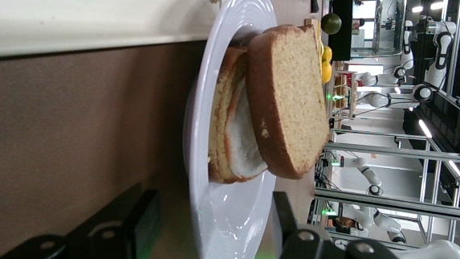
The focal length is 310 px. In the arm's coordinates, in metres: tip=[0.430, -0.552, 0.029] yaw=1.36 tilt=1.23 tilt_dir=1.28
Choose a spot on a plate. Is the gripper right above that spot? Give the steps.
Plate: at (230, 213)
Going straight down, the gripper lands at: (205, 214)
Offset right in the picture ≈ 0.070 m
Offset up in the picture ≈ -0.039 m
Picture right, in the arm's axes = (cos(yaw), sin(yaw)) = (cos(1.36), sin(1.36)) = (0.209, 0.978)
Picture up, in the arm's axes = (-sin(yaw), cos(yaw)) = (-0.978, 0.209)
Move = offset right * picture right + offset up * picture up = 0.070 * (0.209, 0.978) + (-0.039) * (-0.978, 0.209) = (0.053, 0.060) m
Goal = tip + move = (0.430, -0.552) + (0.053, 0.060) = (0.483, -0.492) m
Distance to move = sqrt(0.053^2 + 0.060^2) = 0.080 m
Lined up (within 0.02 m)? 0.080 >= 0.02, so no
